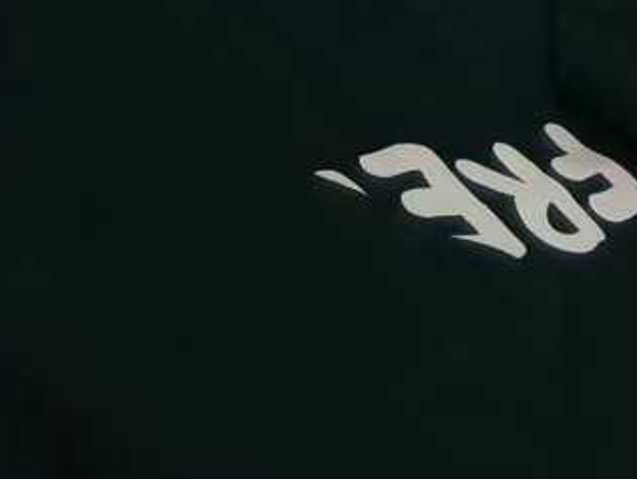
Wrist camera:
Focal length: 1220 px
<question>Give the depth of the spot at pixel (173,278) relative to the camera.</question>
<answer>30.1 cm</answer>
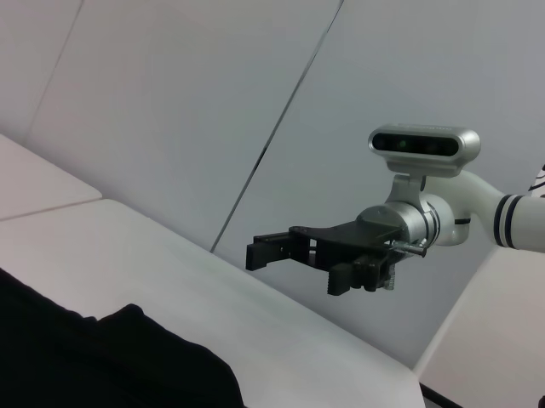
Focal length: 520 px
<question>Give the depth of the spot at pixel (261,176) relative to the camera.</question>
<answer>83.3 cm</answer>
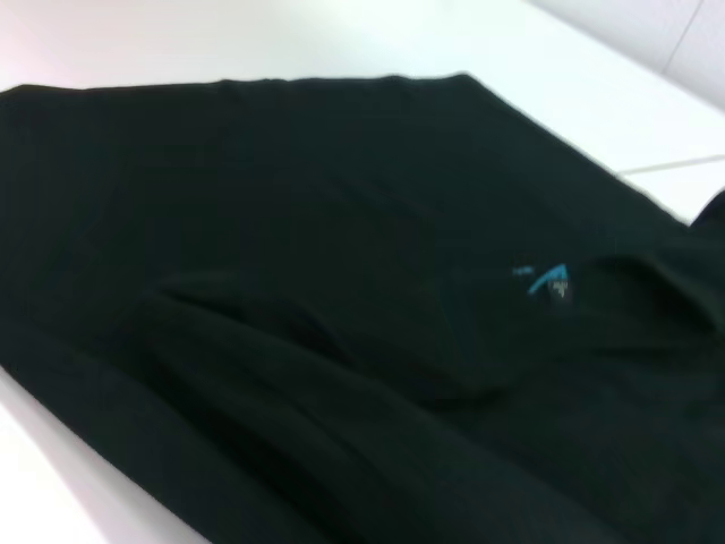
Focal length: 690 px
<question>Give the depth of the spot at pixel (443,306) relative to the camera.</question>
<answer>38.2 cm</answer>
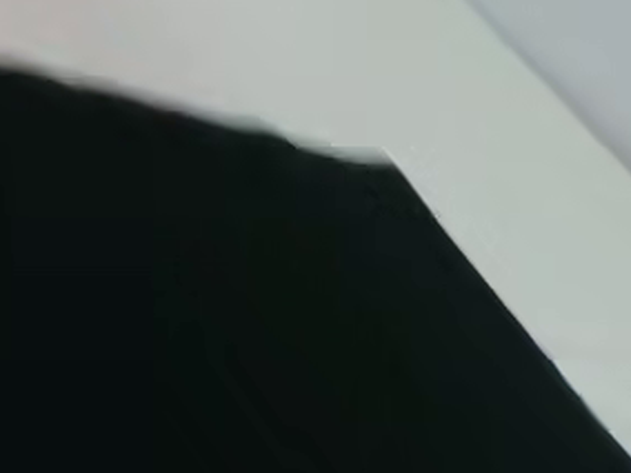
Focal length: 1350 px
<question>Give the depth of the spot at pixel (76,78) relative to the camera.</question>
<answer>59.2 cm</answer>
